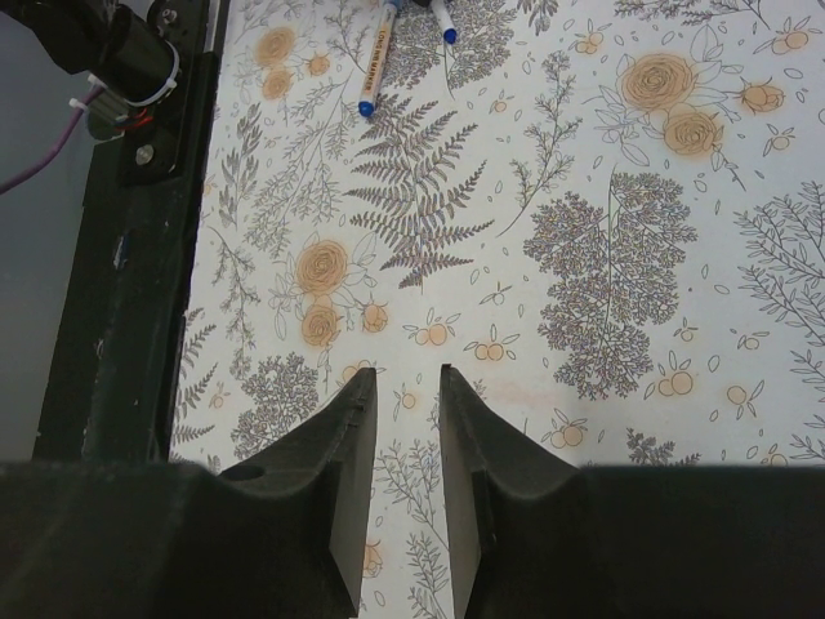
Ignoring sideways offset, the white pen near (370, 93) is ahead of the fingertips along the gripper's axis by 0.270 metres.
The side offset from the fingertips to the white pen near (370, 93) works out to 0.030 metres left.
